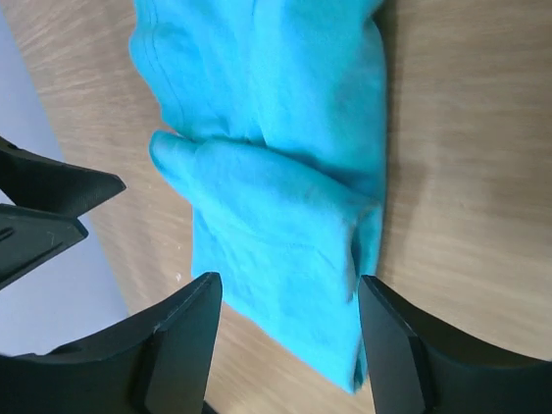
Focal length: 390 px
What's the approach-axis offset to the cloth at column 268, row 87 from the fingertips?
Approx. 8.8 cm

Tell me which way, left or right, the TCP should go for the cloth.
Left

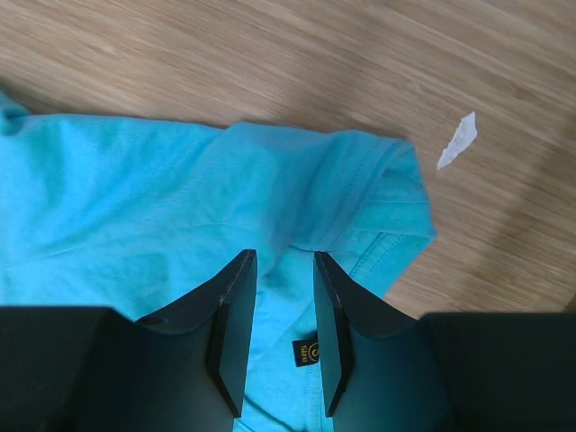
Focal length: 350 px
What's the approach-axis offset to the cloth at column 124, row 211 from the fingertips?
Approx. 3.4 cm

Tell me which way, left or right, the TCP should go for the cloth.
Left

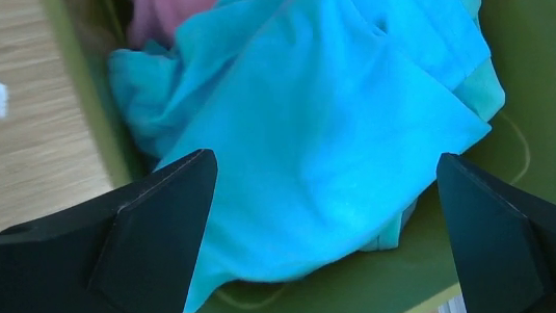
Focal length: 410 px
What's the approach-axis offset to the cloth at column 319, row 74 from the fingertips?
Approx. 4.9 cm

